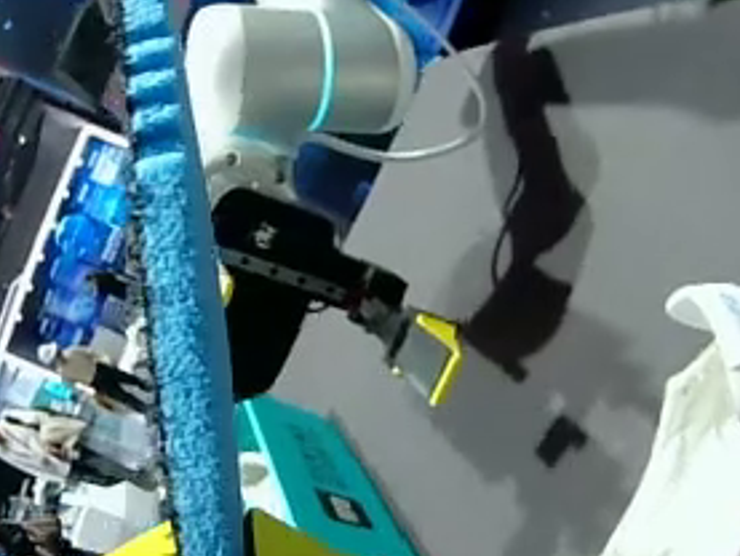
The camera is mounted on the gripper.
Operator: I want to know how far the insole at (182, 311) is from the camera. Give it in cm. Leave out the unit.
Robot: 6.3
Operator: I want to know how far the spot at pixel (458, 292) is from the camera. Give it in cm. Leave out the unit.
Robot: 65.3
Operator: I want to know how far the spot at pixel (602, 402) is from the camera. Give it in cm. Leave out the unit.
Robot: 41.0
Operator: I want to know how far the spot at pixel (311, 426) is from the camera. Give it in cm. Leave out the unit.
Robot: 71.7
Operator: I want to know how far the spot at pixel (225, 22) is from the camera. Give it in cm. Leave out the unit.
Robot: 33.0
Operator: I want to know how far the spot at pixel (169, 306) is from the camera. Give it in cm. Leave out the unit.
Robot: 6.3
